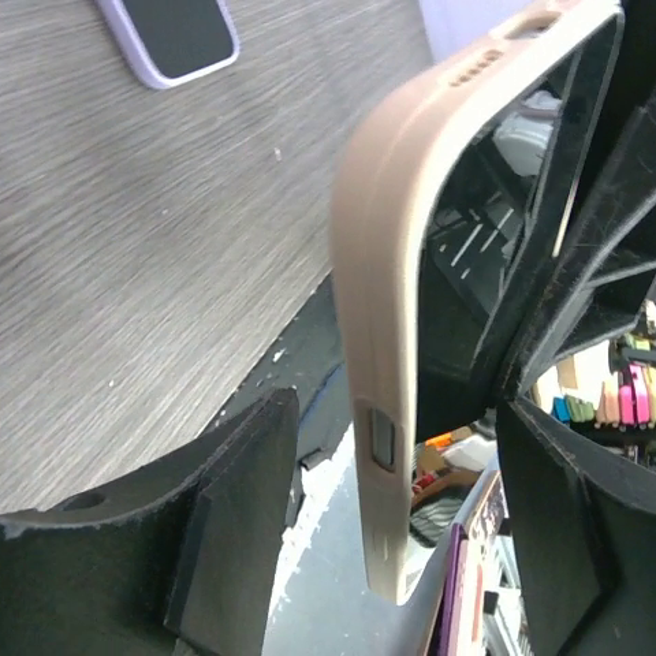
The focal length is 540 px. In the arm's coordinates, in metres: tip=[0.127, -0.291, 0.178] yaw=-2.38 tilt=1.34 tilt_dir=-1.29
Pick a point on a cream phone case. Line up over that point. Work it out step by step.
Cream phone case: pixel (388, 190)
Going straight down, the gripper lands at: (395, 396)
Gap right in the picture ≈ -0.076 m
Gap up in the picture ≈ 0.022 m
Picture right, in the arm's axes = (cos(yaw), sin(yaw)) = (cos(-2.38), sin(-2.38)) = (-0.724, -0.690)
Picture up, in the arm's axes = (-sin(yaw), cos(yaw)) = (0.690, -0.724)
Move = gap right × picture right + gap up × picture up = -0.076 × (-0.724, -0.690) + 0.022 × (0.690, -0.724) = (0.070, 0.037) m
Target = tip + move = (0.127, -0.291) + (0.070, 0.037) = (0.197, -0.254) m
Length of the move = √(0.070² + 0.037²) = 0.079 m
Lined up before moving (within 0.02 m)? 0.079 ≥ 0.02, so no
